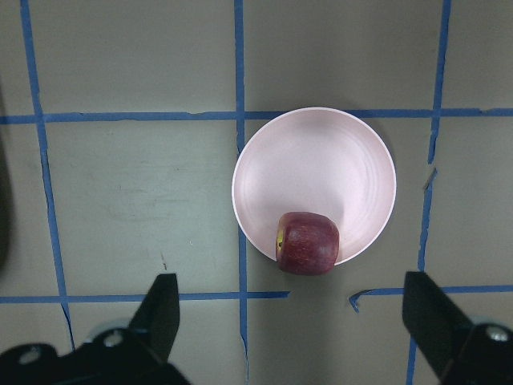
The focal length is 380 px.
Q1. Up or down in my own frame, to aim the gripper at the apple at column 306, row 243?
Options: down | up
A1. down

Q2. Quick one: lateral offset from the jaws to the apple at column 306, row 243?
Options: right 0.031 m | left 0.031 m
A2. right 0.031 m

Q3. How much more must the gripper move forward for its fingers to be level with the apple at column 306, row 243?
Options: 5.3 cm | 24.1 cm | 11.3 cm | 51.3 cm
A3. 24.1 cm

